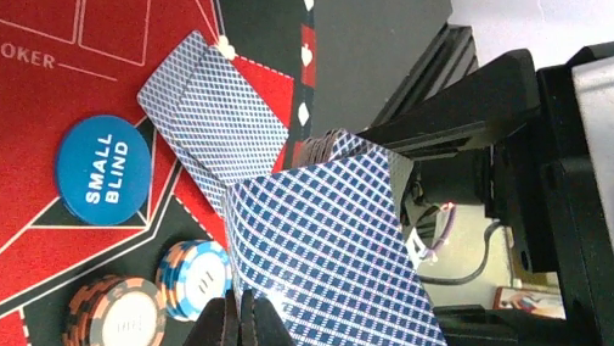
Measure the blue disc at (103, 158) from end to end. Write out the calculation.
True size ≈ 4.8 cm
Opposite edges: (103, 116), (103, 225)
Size in pixels = 225 − 116 = 109 px
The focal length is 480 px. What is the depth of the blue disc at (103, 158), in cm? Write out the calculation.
Distance from the camera = focal length × true size / size in pixels = 480 × 4.8 / 109 = 21.1 cm
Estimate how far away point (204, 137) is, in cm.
25.7
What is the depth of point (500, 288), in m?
0.771
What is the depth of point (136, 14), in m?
0.227
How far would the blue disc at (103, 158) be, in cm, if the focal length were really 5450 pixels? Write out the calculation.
Distance from the camera = focal length × true size / size in pixels = 5450 × 4.8 / 109 = 240.0 cm
